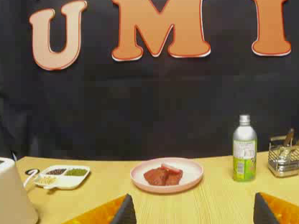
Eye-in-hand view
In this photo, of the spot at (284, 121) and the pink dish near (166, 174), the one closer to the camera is the pink dish near (166, 174).
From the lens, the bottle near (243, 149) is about 53.5 cm away.
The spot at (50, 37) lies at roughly 95.5 cm from the camera.
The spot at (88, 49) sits 91.2 cm from the camera.
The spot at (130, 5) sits 83.1 cm from the camera.
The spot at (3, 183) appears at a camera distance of 32.7 cm.
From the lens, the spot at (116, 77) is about 90.5 cm away.
